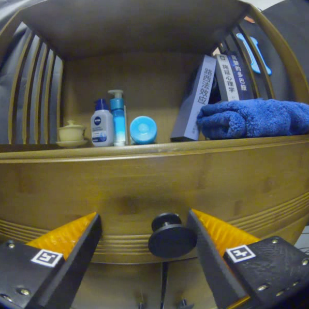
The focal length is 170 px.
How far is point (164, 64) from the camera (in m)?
0.507
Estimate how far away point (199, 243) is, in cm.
10.3
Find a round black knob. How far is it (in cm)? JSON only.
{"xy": [171, 237], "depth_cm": 10.7}
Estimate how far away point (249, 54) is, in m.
0.293
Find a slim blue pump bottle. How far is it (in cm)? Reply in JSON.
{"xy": [118, 117], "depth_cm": 43.3}
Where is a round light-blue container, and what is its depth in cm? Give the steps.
Location: (143, 130)
Opposite edges: (130, 130), (156, 130)
Span in pixels = 156 - 130 = 26 px
Real span ~ 3.0 cm
Distance = focal length * real span / span in pixels = 170 * 3.0 / 26 = 19.6 cm
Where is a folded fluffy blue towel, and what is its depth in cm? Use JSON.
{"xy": [255, 119], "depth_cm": 16.1}
